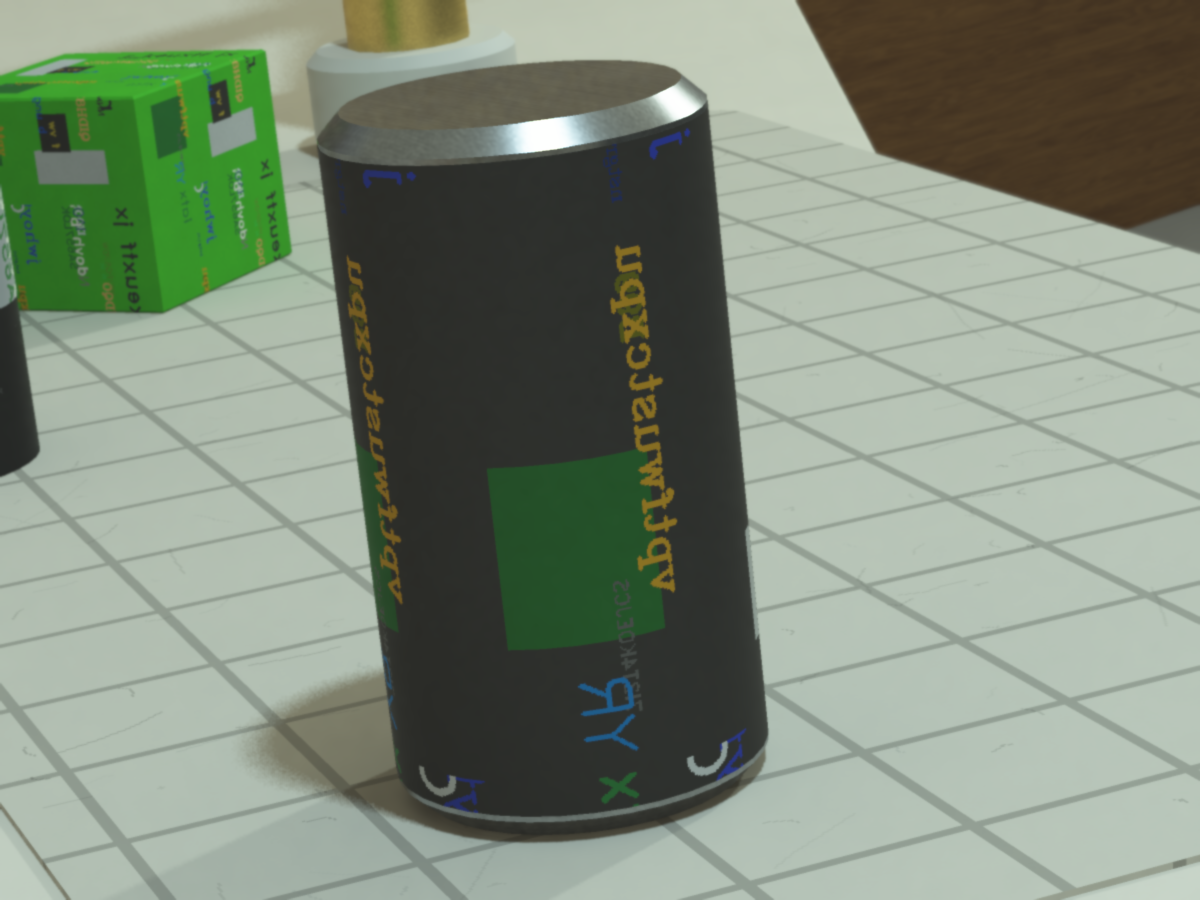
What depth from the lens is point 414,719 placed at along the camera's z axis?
0.599 m

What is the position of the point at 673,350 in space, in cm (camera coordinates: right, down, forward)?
(1.2, -1.6, 57.7)

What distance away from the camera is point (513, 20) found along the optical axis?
147.7 centimetres

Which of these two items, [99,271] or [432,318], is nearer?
[432,318]

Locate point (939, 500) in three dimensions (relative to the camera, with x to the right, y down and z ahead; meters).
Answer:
(0.073, 0.011, 0.756)

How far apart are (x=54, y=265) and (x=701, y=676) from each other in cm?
47.1

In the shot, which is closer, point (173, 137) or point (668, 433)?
point (668, 433)

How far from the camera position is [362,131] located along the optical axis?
0.573 meters

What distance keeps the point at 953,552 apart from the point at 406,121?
195 millimetres

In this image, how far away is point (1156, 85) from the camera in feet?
16.876

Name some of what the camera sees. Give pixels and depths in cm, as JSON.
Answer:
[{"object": "box", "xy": [139, 177], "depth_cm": 99.6}]

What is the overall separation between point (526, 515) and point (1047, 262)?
16.07 inches

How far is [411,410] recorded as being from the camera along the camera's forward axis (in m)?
0.577

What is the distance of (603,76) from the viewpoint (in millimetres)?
595

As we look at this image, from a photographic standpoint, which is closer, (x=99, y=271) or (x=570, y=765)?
(x=570, y=765)

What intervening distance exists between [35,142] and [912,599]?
1.326 ft

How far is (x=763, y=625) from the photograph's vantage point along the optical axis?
0.688 meters

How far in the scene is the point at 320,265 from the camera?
1.047 m
